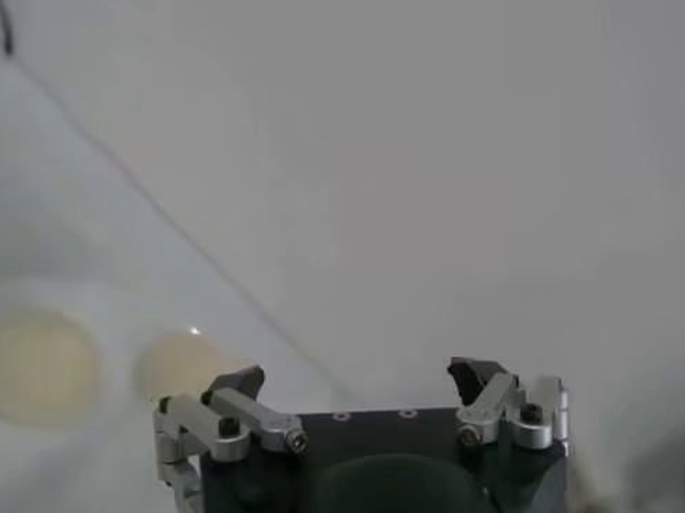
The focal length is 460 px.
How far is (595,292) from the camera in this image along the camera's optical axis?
1.776ft

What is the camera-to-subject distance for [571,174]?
510 millimetres

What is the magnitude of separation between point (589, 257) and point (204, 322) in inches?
17.69

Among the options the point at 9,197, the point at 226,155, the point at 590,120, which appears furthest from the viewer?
the point at 226,155

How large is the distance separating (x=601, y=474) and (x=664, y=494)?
0.516 feet

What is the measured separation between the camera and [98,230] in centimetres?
49.9

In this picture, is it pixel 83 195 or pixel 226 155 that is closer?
pixel 83 195

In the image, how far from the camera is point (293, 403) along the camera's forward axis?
54.1 cm

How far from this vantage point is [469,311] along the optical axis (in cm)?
57.8

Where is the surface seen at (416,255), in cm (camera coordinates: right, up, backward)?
(9.1, 0.1, -57.1)

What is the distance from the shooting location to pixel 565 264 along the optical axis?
53.9 cm

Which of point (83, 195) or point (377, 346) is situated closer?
point (83, 195)

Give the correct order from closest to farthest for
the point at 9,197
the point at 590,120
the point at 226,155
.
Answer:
the point at 9,197, the point at 590,120, the point at 226,155

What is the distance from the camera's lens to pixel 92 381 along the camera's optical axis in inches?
13.59

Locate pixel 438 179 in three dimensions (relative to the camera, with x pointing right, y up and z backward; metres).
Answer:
(0.112, 0.090, -0.538)

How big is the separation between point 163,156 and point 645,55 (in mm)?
557

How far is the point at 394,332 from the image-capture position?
1.992 feet

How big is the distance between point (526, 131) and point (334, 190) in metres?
0.23

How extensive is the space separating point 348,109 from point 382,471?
1.531ft

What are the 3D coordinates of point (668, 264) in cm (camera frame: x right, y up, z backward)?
(36.5, -0.9, -51.5)

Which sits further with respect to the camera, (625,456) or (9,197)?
(625,456)

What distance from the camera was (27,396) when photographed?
297mm

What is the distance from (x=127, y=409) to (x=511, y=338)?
1.450 feet
